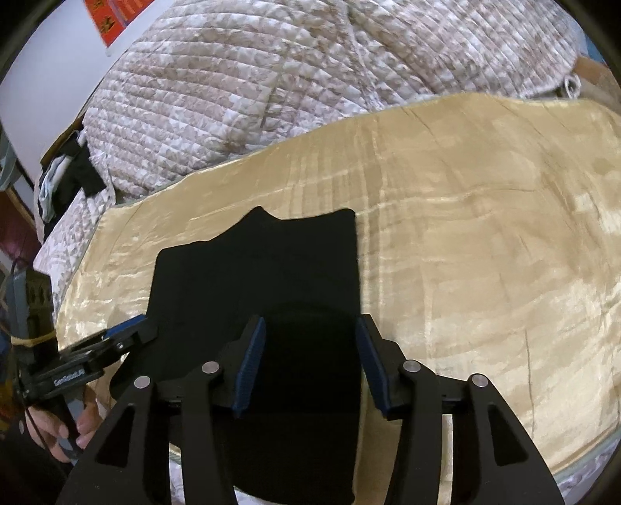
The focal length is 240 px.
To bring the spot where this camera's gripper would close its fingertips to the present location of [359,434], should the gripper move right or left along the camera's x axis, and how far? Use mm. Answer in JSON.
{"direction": "right", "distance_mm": 25}

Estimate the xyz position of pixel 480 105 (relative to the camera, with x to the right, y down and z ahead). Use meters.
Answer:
(0.248, -0.224, 0.221)

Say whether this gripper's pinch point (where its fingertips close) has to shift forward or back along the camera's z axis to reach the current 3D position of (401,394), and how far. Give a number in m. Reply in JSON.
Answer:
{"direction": "back", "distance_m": 0.064}

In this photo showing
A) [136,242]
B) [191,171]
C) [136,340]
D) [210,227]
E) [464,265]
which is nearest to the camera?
[464,265]

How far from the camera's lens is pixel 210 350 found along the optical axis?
0.502 feet

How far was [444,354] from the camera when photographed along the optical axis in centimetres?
10.3

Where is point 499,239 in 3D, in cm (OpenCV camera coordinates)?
(13.2, -1.5, 12.6)

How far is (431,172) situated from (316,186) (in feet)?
0.407

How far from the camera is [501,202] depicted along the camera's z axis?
142 mm

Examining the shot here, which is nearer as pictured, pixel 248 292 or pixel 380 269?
pixel 380 269

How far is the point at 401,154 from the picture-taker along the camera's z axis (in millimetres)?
227

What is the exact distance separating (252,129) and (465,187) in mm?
412

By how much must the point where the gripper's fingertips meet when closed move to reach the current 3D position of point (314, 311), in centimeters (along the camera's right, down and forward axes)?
(0.3, -0.5, 1.8)

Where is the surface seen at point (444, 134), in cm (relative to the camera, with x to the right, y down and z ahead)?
(16.2, -15.1, 22.4)

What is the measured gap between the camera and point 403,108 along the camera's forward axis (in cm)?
30.2

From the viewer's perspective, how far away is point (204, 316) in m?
0.173

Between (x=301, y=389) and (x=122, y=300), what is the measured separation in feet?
1.036

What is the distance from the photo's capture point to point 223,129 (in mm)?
422

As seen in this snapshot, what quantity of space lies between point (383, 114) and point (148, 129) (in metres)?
0.557

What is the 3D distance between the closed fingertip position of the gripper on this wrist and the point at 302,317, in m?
0.018

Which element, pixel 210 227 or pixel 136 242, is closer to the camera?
pixel 210 227

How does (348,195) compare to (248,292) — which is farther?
(348,195)

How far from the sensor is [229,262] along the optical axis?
198mm

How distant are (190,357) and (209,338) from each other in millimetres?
23

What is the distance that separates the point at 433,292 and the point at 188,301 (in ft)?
0.618

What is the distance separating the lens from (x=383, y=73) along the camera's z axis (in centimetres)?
32.3

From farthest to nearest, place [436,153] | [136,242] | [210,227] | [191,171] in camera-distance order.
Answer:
[191,171], [136,242], [210,227], [436,153]
